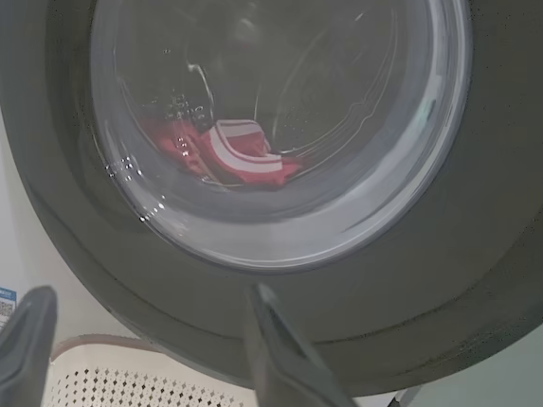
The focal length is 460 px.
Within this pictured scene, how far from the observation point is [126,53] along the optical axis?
501mm

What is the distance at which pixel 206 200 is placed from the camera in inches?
22.10

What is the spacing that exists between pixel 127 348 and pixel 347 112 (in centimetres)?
38.2

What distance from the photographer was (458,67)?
48.2 centimetres

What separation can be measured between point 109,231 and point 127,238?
22 millimetres

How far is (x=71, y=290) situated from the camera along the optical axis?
22.78 inches

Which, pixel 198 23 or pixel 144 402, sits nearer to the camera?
pixel 198 23

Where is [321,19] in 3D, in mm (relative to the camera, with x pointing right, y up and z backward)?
(46, 180, -512)

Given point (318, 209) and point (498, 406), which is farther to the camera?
point (498, 406)

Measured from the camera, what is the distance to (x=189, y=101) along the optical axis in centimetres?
56.9

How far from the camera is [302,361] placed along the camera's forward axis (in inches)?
3.24

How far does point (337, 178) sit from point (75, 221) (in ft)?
0.977

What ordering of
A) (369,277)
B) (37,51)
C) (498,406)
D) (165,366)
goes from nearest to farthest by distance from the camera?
(37,51)
(369,277)
(165,366)
(498,406)

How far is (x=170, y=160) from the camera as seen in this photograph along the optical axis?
0.590m

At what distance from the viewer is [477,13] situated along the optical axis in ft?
1.494

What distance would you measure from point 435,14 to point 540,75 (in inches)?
4.06

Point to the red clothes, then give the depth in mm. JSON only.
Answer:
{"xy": [234, 150], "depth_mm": 615}

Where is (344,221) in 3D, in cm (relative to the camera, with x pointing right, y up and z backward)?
(7.7, -2.1, -54.4)
